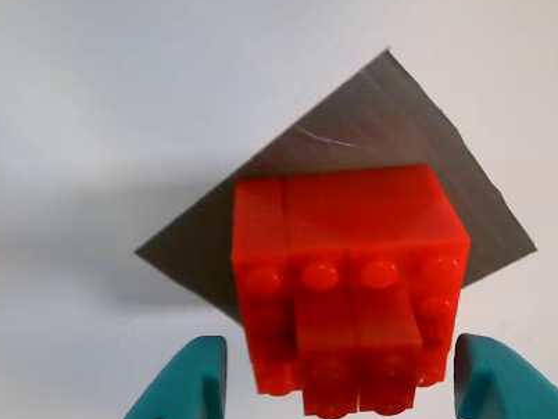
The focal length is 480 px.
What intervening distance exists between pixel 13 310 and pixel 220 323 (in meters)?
0.041

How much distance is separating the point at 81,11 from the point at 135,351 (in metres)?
0.068

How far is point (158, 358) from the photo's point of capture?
0.340ft

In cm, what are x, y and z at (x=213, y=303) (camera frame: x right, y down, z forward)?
(-1.3, 1.8, 9.3)

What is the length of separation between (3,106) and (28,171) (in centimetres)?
1.1

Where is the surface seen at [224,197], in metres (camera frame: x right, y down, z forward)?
(-0.009, -0.002, 0.080)

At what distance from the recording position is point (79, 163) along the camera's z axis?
0.250 ft

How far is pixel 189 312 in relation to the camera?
0.095 metres

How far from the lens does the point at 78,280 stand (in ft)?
0.299

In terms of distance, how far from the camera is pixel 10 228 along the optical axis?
0.273ft

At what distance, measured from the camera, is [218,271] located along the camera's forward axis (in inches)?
3.48

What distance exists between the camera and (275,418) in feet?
0.369

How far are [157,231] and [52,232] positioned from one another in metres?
0.019

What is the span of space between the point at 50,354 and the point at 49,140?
0.052 metres

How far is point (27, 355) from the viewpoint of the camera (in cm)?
10.2

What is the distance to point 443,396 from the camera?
4.34 inches

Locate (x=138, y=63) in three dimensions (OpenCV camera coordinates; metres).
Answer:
(-0.020, -0.021, 0.068)
